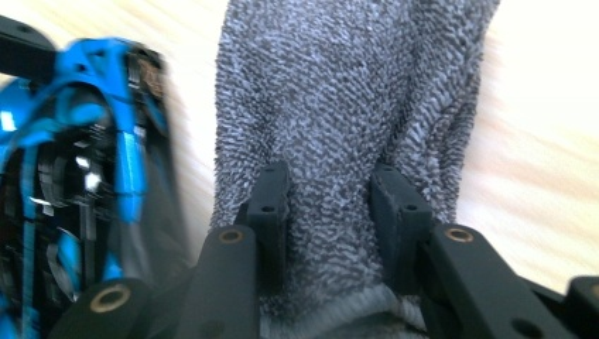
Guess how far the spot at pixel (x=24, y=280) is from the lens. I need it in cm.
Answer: Approximately 9.3 cm.
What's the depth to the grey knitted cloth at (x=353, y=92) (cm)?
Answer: The depth is 9.7 cm.
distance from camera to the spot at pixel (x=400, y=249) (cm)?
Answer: About 7.3 cm.
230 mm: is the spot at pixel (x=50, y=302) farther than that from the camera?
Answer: no
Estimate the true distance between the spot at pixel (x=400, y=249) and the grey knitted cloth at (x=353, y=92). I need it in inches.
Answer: I'd say 2.0 in.
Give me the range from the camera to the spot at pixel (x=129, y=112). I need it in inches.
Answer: 4.6 in from the camera.
